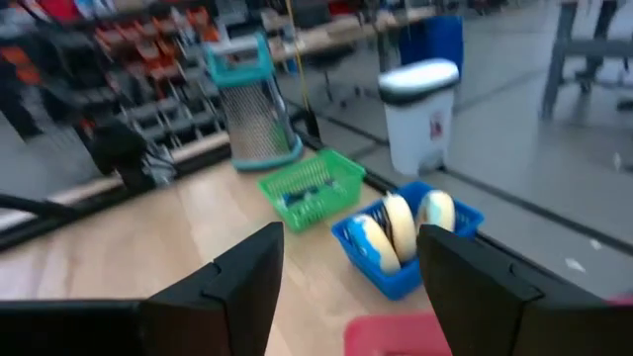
Question: By how much, and which way, is the blue bin at (397, 285) off to the side of the gripper? (Unit: inches)
Answer: right 2.9

Question: If we only count the gripper's forward direction, how far is the blue bin at (397, 285) from the fingertips? (Unit: inches) Just the number.
Answer: 7.1

Question: tell me up or down in the wrist image to point at the blue bin at (397, 285)
Answer: down

